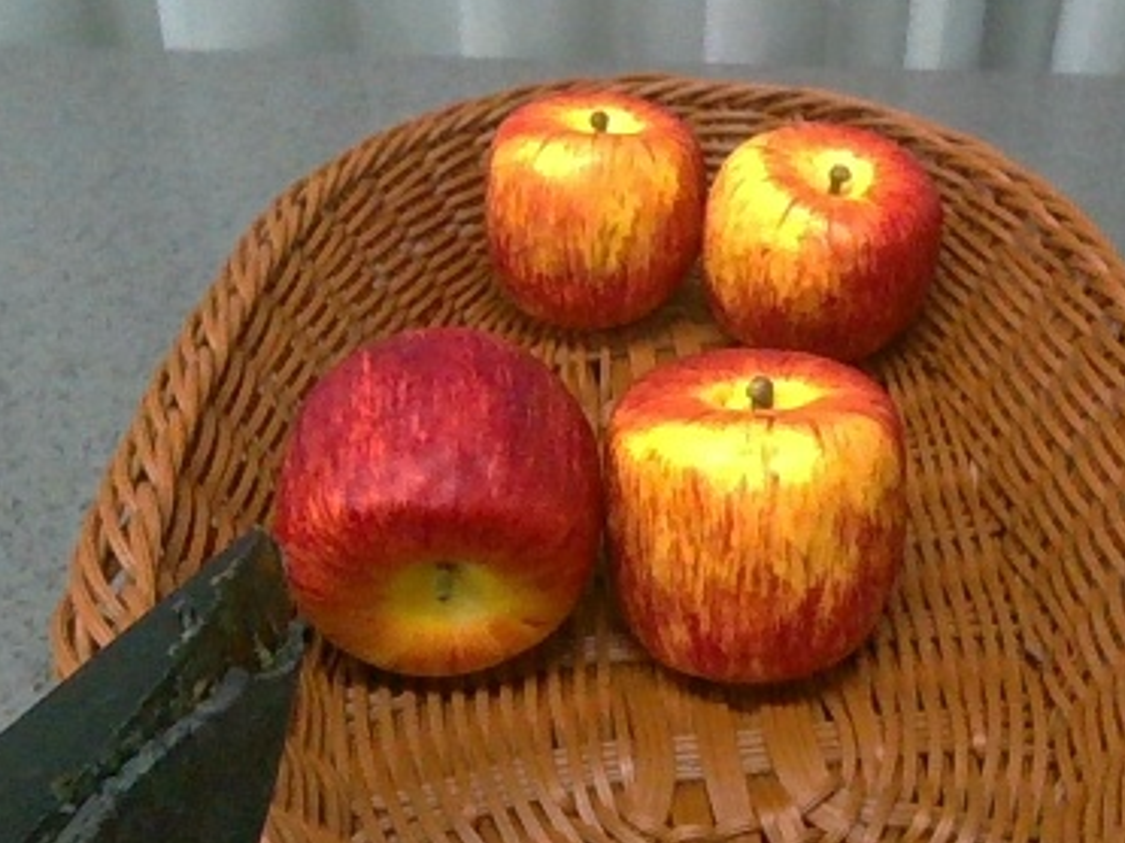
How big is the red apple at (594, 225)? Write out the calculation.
Physical size ≈ 7.7 cm
Edge pixels: (594, 89), (594, 329)
Apparent size = 329 − 89 = 240 px
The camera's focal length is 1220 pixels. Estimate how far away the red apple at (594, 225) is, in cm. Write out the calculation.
Distance from the camera = focal length × physical size ÷ apparent size = 1220 × 7.7 ÷ 240 = 39.1 cm
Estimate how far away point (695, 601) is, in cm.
24.5
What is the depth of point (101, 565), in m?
0.224
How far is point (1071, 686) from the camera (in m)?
0.258
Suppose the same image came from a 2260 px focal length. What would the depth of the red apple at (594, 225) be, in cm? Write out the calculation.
Distance from the camera = focal length × physical size ÷ apparent size = 2260 × 7.7 ÷ 240 = 72.5 cm
